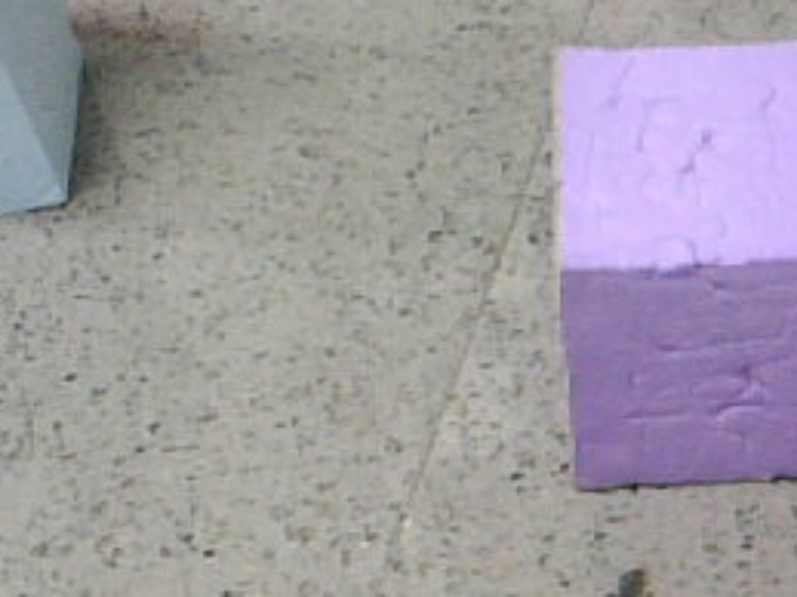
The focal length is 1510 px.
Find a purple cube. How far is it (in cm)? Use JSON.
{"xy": [730, 189], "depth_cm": 25.8}
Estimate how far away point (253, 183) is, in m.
0.36
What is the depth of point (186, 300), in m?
0.34
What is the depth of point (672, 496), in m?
0.29
